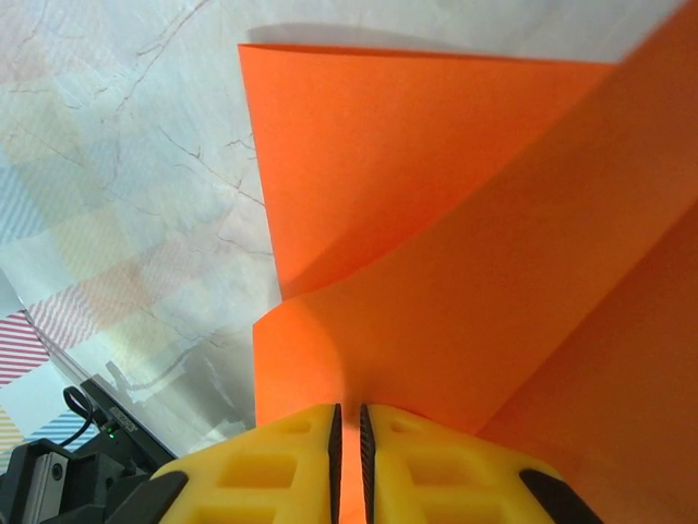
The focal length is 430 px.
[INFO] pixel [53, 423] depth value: 613 mm
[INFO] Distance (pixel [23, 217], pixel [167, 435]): 174 mm
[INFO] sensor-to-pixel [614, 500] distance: 69 mm
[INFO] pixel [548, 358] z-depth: 63 mm
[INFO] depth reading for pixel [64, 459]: 164 mm
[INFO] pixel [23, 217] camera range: 274 mm
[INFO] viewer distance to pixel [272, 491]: 57 mm
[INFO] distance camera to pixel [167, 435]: 300 mm
